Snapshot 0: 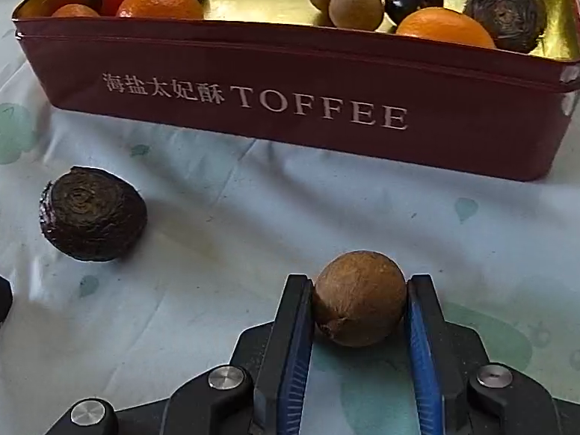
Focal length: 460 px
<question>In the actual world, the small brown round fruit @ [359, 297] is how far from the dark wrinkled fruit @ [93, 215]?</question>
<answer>~87 mm.</answer>
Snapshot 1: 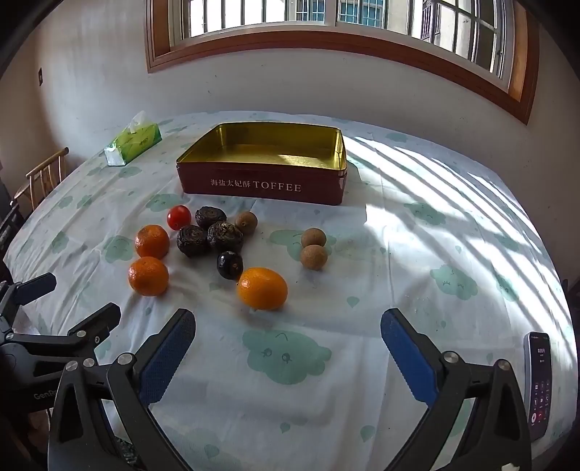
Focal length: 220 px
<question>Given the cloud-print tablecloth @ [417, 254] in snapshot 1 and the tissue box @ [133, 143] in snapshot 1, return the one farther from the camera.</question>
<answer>The tissue box.</answer>
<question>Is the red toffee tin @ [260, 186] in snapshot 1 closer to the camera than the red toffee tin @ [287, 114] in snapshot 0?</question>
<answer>No.</answer>
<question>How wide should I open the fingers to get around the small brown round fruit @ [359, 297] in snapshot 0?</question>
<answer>~23 mm.</answer>
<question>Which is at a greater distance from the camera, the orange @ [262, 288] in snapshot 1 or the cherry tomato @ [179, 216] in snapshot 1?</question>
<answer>The cherry tomato.</answer>
